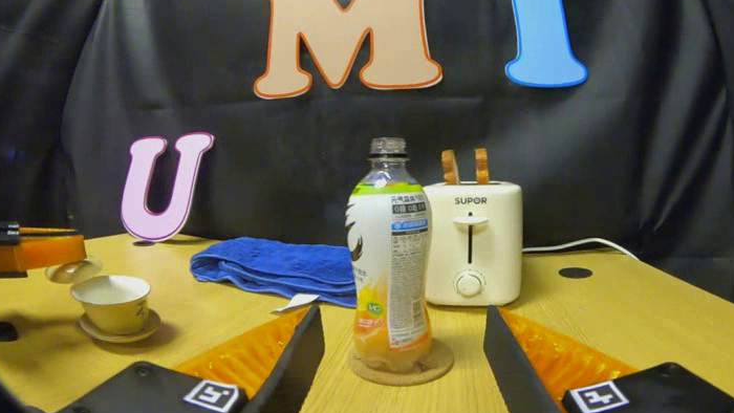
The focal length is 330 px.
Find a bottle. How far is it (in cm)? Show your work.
Position in the image: (390, 204)
Edge pixels: (352, 255), (427, 254)
Size in pixels = √((427 - 352)² + (255 - 254)²) = 75 px
True size ≈ 5.6 cm
Distance = focal length · true size / size in pixels = 330 · 5.6 / 75 = 24.6 cm
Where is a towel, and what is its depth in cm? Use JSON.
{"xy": [278, 267], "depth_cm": 48.0}
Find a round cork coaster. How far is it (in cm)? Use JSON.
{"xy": [436, 362], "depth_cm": 26.0}
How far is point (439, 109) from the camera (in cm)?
64.5
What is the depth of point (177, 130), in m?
0.734
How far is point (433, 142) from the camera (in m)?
0.657
